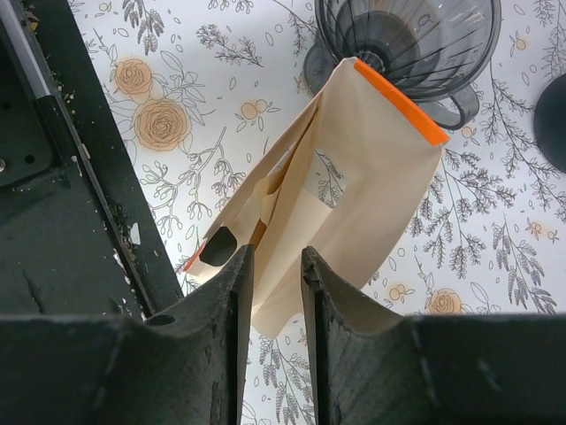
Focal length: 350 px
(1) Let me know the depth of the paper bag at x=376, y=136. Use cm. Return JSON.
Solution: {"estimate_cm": 14.4}
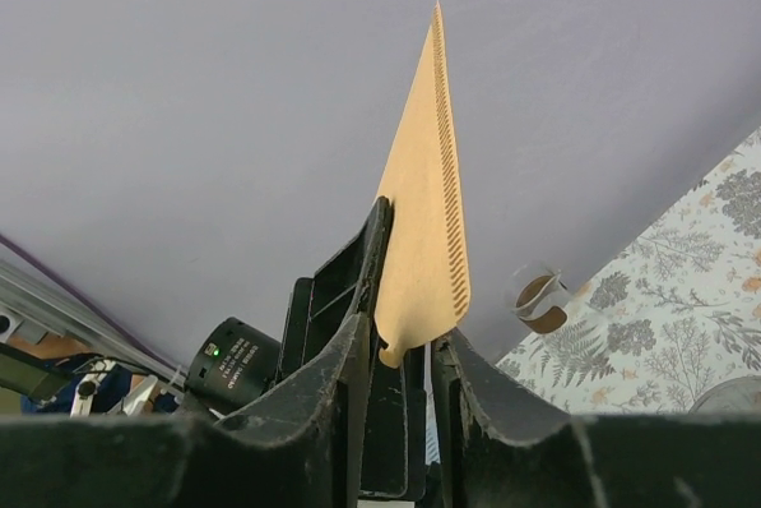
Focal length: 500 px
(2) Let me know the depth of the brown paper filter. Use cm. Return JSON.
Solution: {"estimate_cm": 13.4}
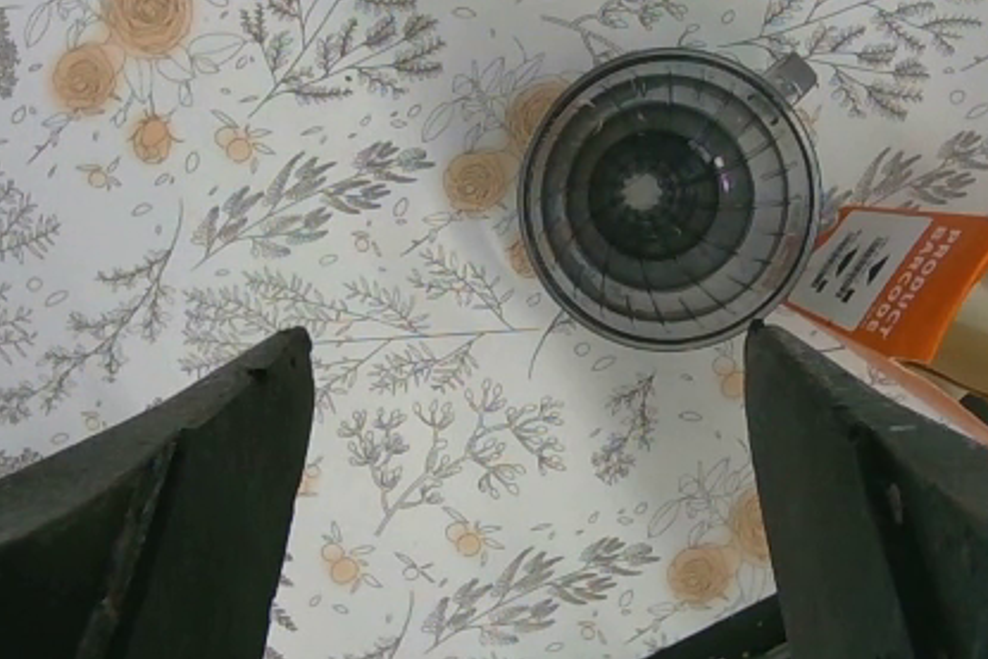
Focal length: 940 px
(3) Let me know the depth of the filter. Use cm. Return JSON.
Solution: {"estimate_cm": 39.6}
